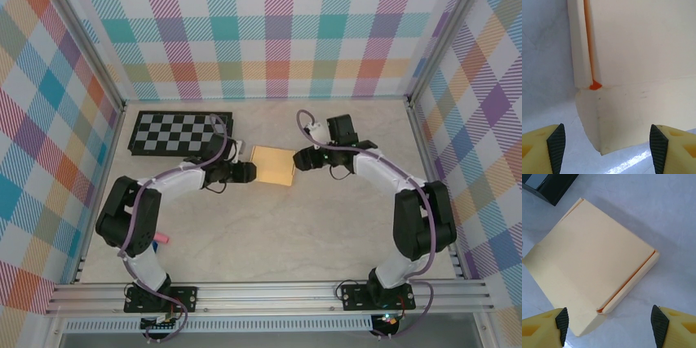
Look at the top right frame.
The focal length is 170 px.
The straight-line distance between the gripper tips and the paper box at pixel (x=653, y=45) is 0.070 meters.
